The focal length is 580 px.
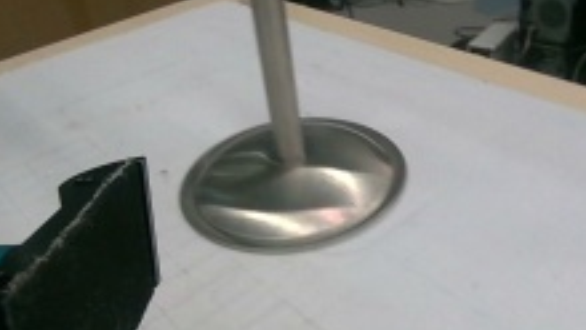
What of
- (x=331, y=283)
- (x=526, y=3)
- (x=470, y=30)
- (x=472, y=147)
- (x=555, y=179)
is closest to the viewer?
(x=331, y=283)

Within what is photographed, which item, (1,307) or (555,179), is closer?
(1,307)

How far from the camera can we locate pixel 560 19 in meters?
1.602

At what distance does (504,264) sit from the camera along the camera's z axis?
29.2 cm

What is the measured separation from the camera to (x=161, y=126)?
0.470 metres

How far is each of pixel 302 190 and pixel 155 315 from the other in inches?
4.55

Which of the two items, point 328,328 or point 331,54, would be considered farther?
point 331,54

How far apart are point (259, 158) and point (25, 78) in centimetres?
32.3

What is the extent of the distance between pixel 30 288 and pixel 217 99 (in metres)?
0.439

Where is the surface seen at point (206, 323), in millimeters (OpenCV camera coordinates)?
(-42, 78, 288)

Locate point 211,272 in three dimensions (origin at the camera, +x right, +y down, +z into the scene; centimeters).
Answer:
(-4.3, 5.9, 31.8)

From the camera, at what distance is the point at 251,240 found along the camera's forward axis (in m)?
0.331

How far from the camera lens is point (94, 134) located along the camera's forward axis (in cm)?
47.3

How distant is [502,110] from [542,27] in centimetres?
142.0

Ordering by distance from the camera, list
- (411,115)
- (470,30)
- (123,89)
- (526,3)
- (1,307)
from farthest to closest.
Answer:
(470,30)
(526,3)
(123,89)
(411,115)
(1,307)

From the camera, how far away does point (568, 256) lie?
0.290 m

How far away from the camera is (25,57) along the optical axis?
70.5 centimetres

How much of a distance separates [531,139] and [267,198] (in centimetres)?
18.3

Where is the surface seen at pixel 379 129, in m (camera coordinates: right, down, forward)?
(0.064, -0.026, 0.421)

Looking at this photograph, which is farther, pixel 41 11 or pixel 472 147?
pixel 41 11

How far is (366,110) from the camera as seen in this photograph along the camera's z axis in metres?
0.448

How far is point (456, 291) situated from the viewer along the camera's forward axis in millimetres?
282
